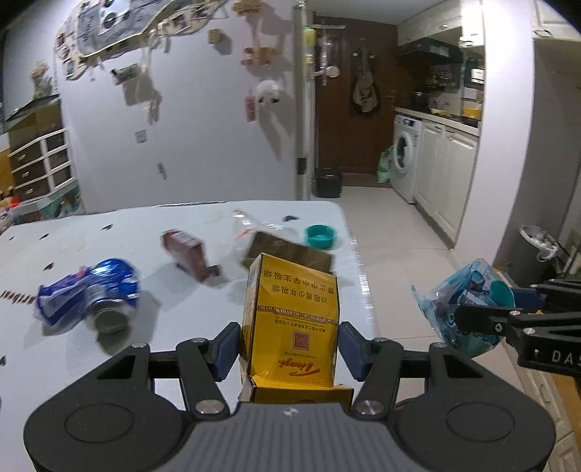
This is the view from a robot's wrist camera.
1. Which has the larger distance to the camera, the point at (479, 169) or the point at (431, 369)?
The point at (479, 169) is farther.
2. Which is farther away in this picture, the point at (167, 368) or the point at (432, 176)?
The point at (432, 176) is farther.
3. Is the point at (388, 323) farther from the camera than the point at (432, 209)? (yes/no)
no
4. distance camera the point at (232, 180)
Maybe 1.08m.
